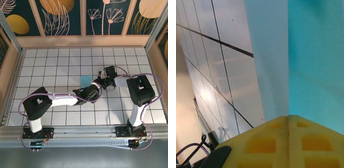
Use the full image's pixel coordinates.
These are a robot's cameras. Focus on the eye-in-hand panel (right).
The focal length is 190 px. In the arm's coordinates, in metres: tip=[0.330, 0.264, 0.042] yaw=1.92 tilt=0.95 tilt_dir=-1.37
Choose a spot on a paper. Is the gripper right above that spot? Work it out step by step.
Paper: pixel (315, 25)
Going straight down, the gripper lands at: (328, 105)
Offset right in the image ≈ -0.011 m
Offset up in the image ≈ 0.046 m
Image right, in the arm's axes = (cos(yaw), sin(yaw)) = (cos(1.92), sin(1.92)) = (-0.342, 0.940)
Image up, in the arm's axes = (-sin(yaw), cos(yaw)) = (-0.940, -0.342)
Move = offset right × image right + offset up × image up = -0.011 × (-0.342, 0.940) + 0.046 × (-0.940, -0.342) = (-0.039, -0.026) m
Target = tip + move = (0.330, 0.264) + (-0.039, -0.026) = (0.291, 0.238) m
Length of the move = √((-0.039)² + (-0.026)²) = 0.047 m
Lined up (within 0.02 m)? 0.047 ≥ 0.02, so no
